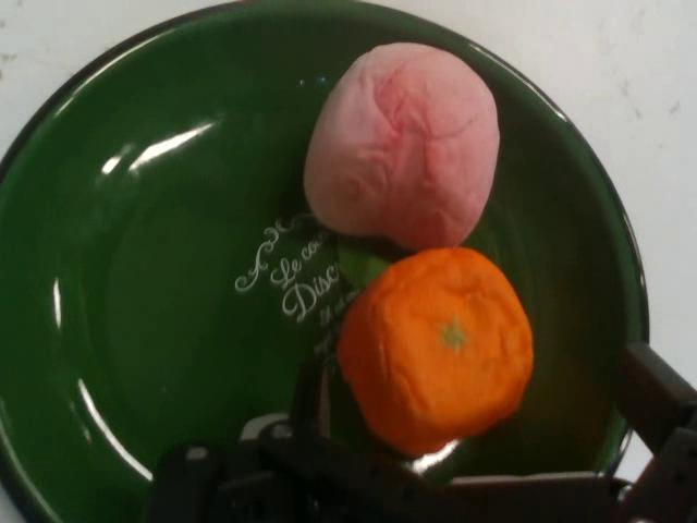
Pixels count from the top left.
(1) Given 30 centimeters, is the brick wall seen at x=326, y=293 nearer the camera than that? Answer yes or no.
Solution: No brick wall visible
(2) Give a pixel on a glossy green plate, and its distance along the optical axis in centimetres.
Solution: x=143, y=274, 23.9 centimeters
